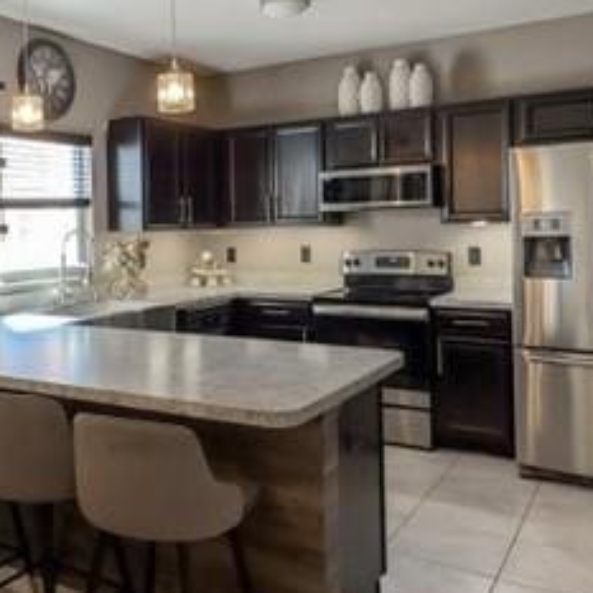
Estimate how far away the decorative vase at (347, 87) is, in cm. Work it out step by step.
Opposite edges: (349, 64), (347, 116)
Real size: about 36.4 cm
Size in the image = sqrt((349 - 347)^2 + (116 - 64)^2) = 52 px
Focal length: about 670 px
Distance from the camera = focal length * real size / size in the image = 670 * 36.4 / 52 = 469.0 cm
